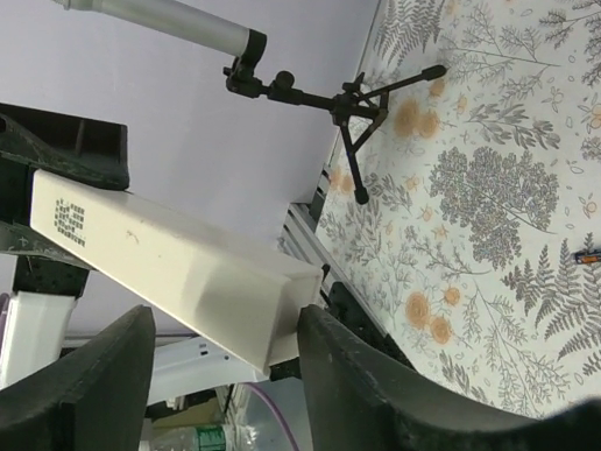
> What's the camera's distance to the point at [172, 212]?
1) 5 cm 2) 9 cm 3) 36 cm 4) 18 cm
4)
> distance from camera to the point at [220, 155]?
1) 172 cm 2) 371 cm 3) 79 cm
3)
> Is the point at [305, 35] more than 190 cm from where the picture was taken?
1) Yes 2) No
2)
> From the viewpoint of this shot, is the point at [573, 98] under 80 cm away?
1) No 2) Yes
2)
> I'd like to know which is nearer the camera: the point at [104, 287] or the point at [535, 86].
1) the point at [535, 86] 2) the point at [104, 287]
1)
> Estimate the distance between the camera and the point at [352, 127].
1) 126 cm 2) 235 cm 3) 37 cm 4) 68 cm
4)
